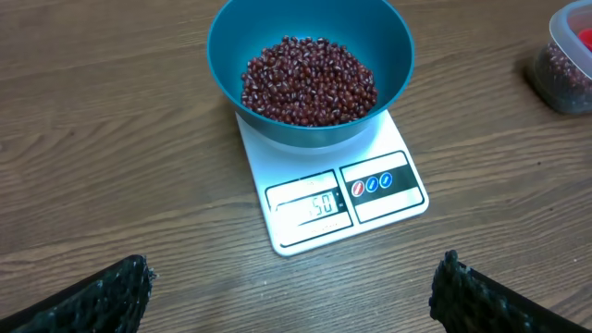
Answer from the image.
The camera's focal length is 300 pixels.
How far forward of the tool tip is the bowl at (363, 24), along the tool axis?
approximately 25.1 cm
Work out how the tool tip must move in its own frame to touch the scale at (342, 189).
4.3 cm to the right; 6.9 cm down; 17.1 cm forward
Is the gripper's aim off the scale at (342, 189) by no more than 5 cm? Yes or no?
no
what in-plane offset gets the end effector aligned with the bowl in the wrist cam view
6.4 cm to the right; 6.9 cm up
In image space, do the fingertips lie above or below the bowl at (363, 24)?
below
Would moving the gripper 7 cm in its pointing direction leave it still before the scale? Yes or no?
yes
